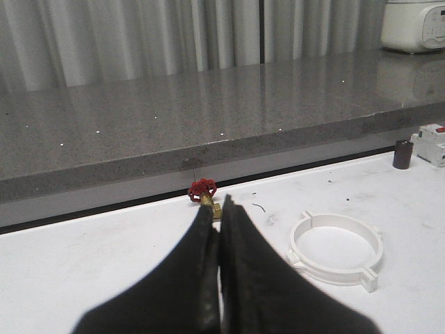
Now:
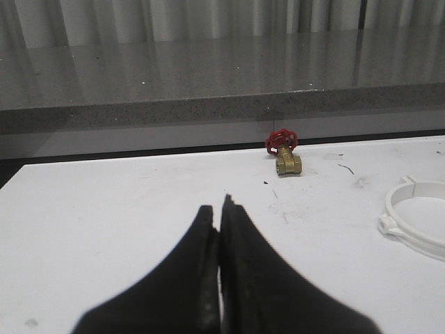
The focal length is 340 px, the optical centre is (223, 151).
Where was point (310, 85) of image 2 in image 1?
[222, 135]
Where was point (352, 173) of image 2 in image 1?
[264, 211]
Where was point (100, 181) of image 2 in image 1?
[27, 255]
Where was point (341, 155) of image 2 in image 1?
[254, 194]
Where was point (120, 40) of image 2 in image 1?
[30, 88]
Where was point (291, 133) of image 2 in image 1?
[210, 182]
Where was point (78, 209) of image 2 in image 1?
[9, 291]
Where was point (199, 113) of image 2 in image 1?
[122, 172]
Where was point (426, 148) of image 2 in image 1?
[320, 178]
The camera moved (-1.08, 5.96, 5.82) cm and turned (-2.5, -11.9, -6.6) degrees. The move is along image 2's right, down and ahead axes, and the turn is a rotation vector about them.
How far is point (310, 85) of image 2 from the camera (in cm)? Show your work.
In image 1: (222, 135)
Lens distortion: small
With the camera's turn undone = (222, 135) rotated by (2.5, 11.9, 6.6) degrees = (296, 124)
Parallax in y = 124 − 85 = 39 px
Pixels from centre = 124 − 151 = -27 px
Depth = (focal length × move down − pixels from centre × move ahead) / parallax = (340 × 5.96 − (-27) × 5.82) / 39 = (2026.4 − (-157.14)) / 39 = 2183.54 / 39 = 56.0 cm
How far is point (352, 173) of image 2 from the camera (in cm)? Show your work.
In image 1: (264, 211)
Lens distortion: small
With the camera's turn undone = (264, 211) rotated by (2.5, 11.9, 6.6) degrees = (331, 207)
Parallax in y = 207 − 173 = 34 px
Pixels from centre = 207 − 151 = 56 px
Depth = (focal length × move down − pixels from centre × move ahead) / parallax = (340 × 5.96 − 56 × 5.82) / 34 = (2026.4 − 325.92) / 34 = 1700.48 / 34 = 50.0 cm
